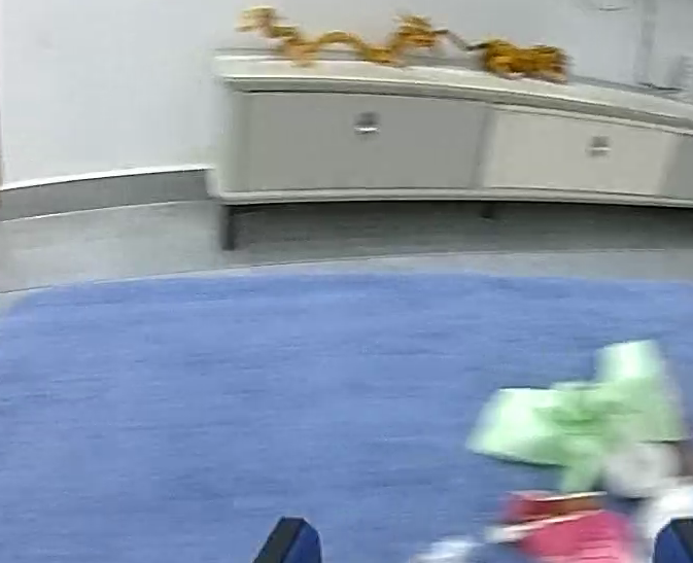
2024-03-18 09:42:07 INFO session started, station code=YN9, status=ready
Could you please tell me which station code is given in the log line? The station code given in the log line is YN9.
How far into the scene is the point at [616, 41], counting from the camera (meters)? 1.72 m
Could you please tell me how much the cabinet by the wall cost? Sorry, the photo can't tell me.
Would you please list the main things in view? Blue rug, low cabinet, orange-yellow ornaments, pale green crumpled item, red and white items, gripper tips, wall and floor.
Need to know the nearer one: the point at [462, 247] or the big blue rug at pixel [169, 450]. the big blue rug at pixel [169, 450]
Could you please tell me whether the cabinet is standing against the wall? Yes, the cabinet is standing against the wall.
